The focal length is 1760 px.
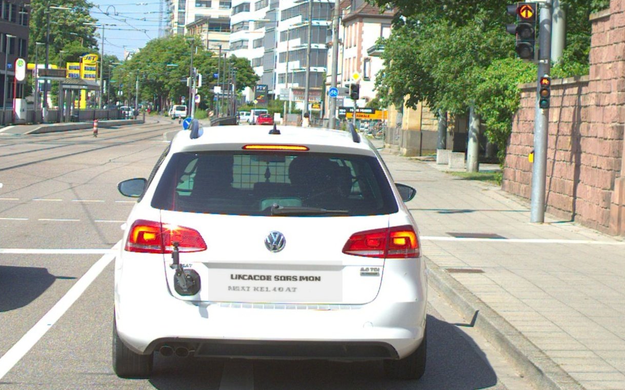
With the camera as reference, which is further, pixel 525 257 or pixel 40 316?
pixel 525 257

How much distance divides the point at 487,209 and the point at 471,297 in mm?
14427

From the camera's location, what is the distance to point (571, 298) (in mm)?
13873

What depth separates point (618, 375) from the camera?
9.80m

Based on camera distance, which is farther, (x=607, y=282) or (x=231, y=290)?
(x=607, y=282)

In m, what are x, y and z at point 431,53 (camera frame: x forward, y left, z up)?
(61.85, -4.21, 4.96)

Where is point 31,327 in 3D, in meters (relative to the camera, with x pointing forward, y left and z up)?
(12.04, 1.93, -0.90)

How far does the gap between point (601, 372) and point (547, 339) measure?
54.1 inches

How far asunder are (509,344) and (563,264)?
5.59m

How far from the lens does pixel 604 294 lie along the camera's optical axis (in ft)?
46.9

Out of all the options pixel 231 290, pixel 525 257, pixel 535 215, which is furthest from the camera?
pixel 535 215

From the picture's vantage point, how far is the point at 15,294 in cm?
1406

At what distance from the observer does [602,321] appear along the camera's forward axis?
1229cm

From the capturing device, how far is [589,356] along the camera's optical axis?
10459mm

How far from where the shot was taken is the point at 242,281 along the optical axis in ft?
29.4

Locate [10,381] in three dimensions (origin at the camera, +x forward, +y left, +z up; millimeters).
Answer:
(9907, 1702, -1046)

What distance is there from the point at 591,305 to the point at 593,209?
1216cm

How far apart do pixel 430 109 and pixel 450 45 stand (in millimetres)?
18834

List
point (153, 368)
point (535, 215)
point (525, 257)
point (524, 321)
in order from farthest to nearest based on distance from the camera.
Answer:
1. point (535, 215)
2. point (525, 257)
3. point (524, 321)
4. point (153, 368)

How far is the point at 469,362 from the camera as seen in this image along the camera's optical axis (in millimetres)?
10993

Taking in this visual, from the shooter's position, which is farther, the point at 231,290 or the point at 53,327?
the point at 53,327

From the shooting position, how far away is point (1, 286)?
14.6 m

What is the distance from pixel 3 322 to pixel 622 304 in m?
4.64
